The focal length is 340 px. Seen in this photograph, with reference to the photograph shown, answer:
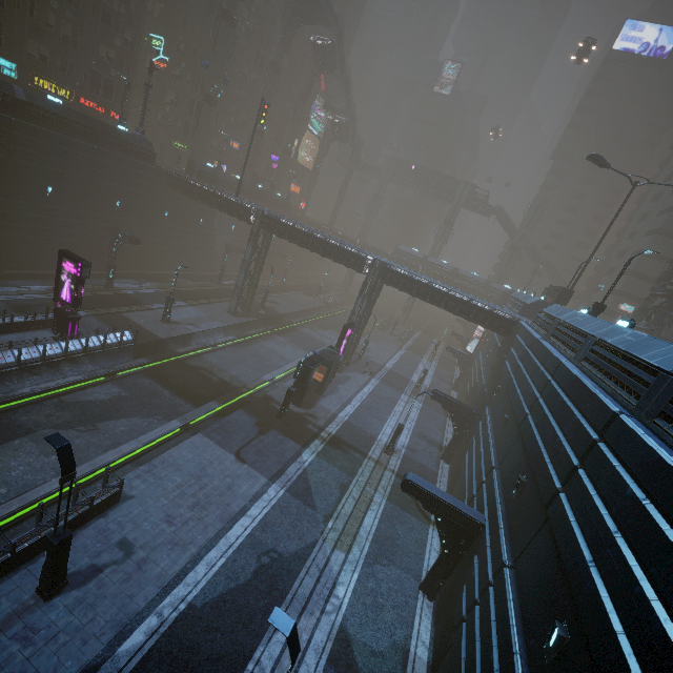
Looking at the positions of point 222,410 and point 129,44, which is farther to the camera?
point 129,44

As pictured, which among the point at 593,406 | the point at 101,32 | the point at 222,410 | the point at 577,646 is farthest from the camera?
the point at 101,32

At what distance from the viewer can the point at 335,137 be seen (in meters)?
67.8

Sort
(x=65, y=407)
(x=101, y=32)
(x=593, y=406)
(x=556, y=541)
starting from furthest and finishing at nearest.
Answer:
1. (x=101, y=32)
2. (x=65, y=407)
3. (x=593, y=406)
4. (x=556, y=541)

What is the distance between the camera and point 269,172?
68000 mm

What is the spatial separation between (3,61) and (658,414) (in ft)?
171

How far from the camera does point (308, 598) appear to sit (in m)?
13.5

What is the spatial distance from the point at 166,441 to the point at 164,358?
344 inches

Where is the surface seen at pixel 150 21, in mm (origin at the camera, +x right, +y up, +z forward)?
(-24631, 41795, 44656)

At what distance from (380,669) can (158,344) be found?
24951 millimetres

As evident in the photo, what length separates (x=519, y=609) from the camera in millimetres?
9469

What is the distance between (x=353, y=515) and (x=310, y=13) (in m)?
61.6

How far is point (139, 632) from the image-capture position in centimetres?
1066

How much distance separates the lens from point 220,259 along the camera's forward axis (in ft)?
171

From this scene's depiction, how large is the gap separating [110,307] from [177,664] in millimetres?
27281

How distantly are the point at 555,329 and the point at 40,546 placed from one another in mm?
24995

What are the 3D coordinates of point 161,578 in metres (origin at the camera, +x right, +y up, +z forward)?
(-6.35, -8.80, 12.21)

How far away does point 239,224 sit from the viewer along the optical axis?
5238 centimetres

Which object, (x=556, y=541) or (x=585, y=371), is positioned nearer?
(x=556, y=541)

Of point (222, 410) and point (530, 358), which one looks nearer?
point (530, 358)

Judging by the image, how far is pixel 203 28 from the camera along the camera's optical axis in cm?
4378

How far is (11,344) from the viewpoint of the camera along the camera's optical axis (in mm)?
18875

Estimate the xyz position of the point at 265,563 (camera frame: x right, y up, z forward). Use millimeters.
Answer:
(-2978, -9507, 14117)
